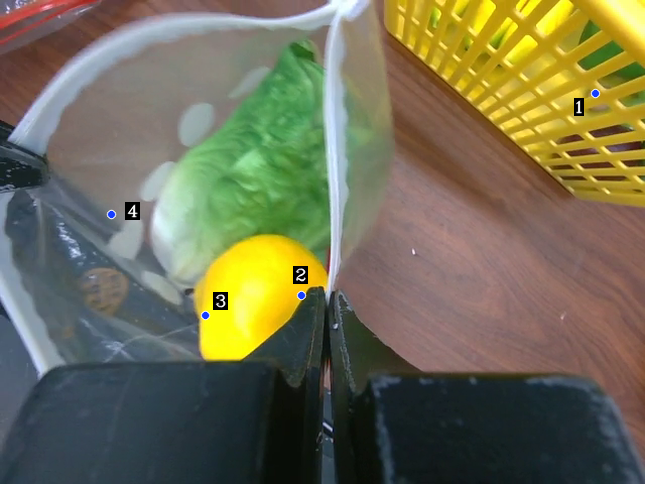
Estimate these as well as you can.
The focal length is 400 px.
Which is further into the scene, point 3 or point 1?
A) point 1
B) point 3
A)

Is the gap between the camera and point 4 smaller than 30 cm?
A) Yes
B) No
A)

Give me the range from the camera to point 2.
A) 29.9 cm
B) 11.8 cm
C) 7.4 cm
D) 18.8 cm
D)

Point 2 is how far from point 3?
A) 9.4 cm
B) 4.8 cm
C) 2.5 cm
B)

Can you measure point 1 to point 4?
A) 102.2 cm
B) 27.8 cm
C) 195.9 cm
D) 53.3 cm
B)

